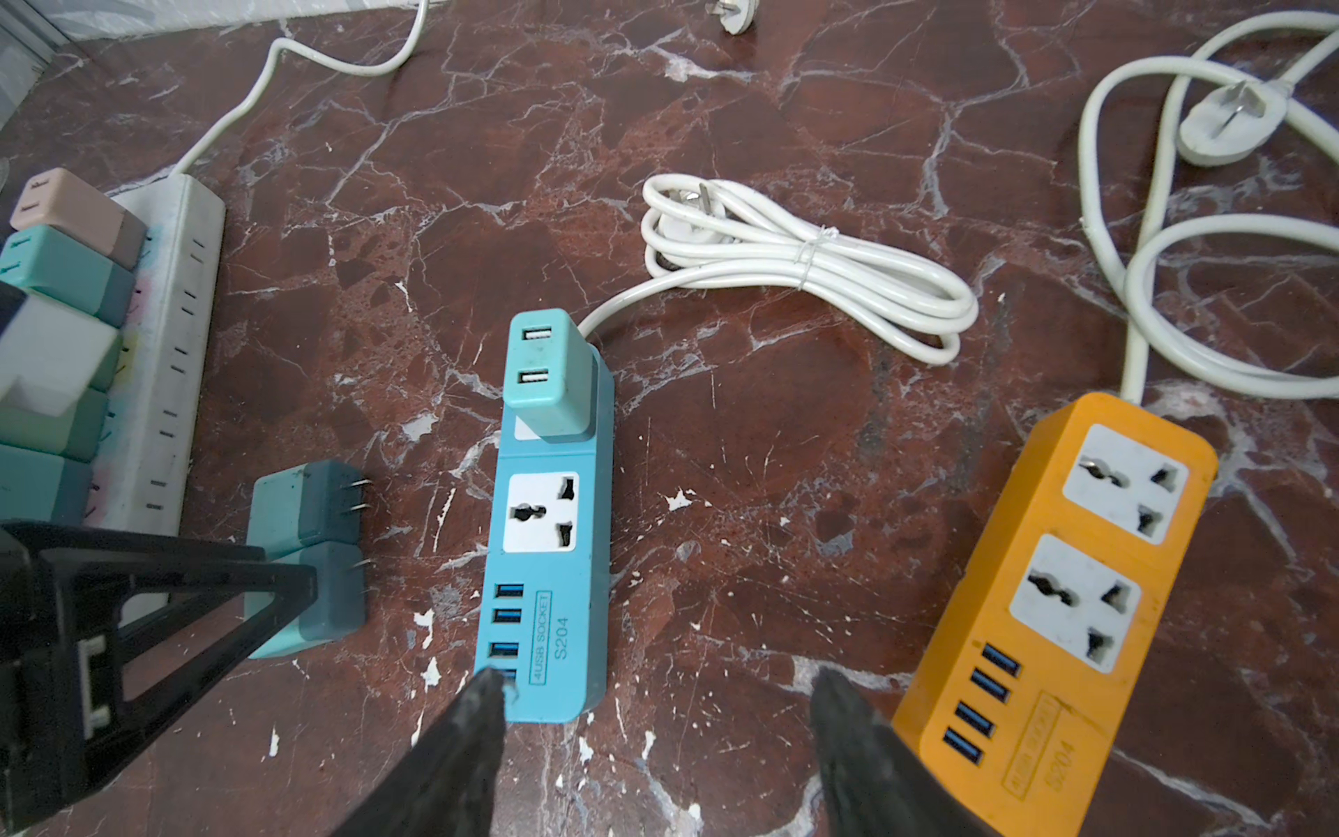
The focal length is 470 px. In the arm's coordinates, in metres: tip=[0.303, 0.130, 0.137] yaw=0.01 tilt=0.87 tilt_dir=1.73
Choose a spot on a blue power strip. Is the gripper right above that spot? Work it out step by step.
Blue power strip: pixel (546, 573)
Going straight down, the gripper lands at: (702, 660)
Gap right in the picture ≈ -0.065 m
Gap up in the picture ≈ 0.033 m
Picture right, in the arm's axes = (cos(yaw), sin(yaw)) = (cos(0.01), sin(0.01)) = (1.000, 0.010)
Picture up, in the arm's axes = (-sin(yaw), cos(yaw)) = (-0.010, 1.000)
Move = gap right × picture right + gap up × picture up = -0.065 × (1.000, 0.010) + 0.033 × (-0.010, 1.000) = (-0.065, 0.032) m
New position = tip + move = (0.303, 0.130) + (-0.065, 0.032) = (0.238, 0.162) m
Distance to move = √((-0.065)² + 0.032²) = 0.072 m
Lined up (within 0.02 m)? 0.072 ≥ 0.02, so no
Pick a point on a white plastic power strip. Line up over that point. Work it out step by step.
White plastic power strip: pixel (141, 463)
Going straight down, the gripper lands at: (702, 660)
Gap right in the picture ≈ -0.310 m
Gap up in the picture ≈ 0.089 m
Picture right, in the arm's axes = (cos(yaw), sin(yaw)) = (cos(0.01), sin(0.01)) = (1.000, 0.010)
Picture up, in the arm's axes = (-sin(yaw), cos(yaw)) = (-0.010, 1.000)
Move = gap right × picture right + gap up × picture up = -0.310 × (1.000, 0.010) + 0.089 × (-0.010, 1.000) = (-0.311, 0.086) m
New position = tip + move = (0.303, 0.130) + (-0.311, 0.086) = (-0.008, 0.216) m
Distance to move = √((-0.311)² + 0.086²) = 0.323 m
Lined up before moving (within 0.02 m)? 0.323 ≥ 0.02, so no
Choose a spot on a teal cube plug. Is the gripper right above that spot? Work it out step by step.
Teal cube plug: pixel (551, 364)
Going straight down, the gripper lands at: (702, 660)
Gap right in the picture ≈ -0.051 m
Gap up in the picture ≈ 0.102 m
Picture right, in the arm's axes = (cos(yaw), sin(yaw)) = (cos(0.01), sin(0.01)) = (1.000, 0.010)
Picture up, in the arm's axes = (-sin(yaw), cos(yaw)) = (-0.010, 1.000)
Move = gap right × picture right + gap up × picture up = -0.051 × (1.000, 0.010) + 0.102 × (-0.010, 1.000) = (-0.052, 0.101) m
New position = tip + move = (0.303, 0.130) + (-0.052, 0.101) = (0.251, 0.231) m
Distance to move = √((-0.052)² + 0.101²) = 0.114 m
Lined up (within 0.02 m)? 0.114 ≥ 0.02, so no
